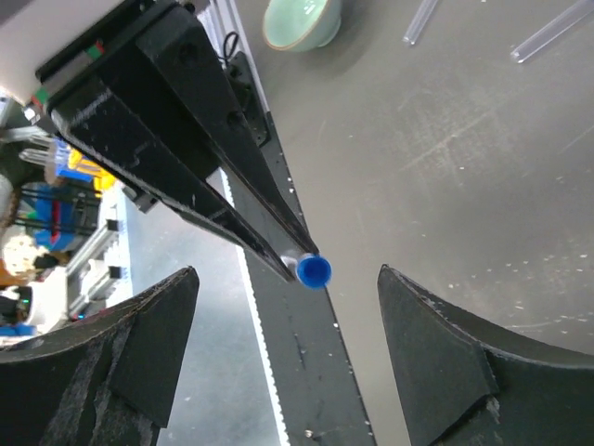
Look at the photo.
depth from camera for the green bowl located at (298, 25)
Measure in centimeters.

Estimated at 48.9 cm.

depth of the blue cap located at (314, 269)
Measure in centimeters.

I'd say 14.6 cm.

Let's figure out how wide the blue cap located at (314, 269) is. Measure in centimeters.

Looks like 1.4 cm.

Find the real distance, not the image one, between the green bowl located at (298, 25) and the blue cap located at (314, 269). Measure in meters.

Around 0.448 m.

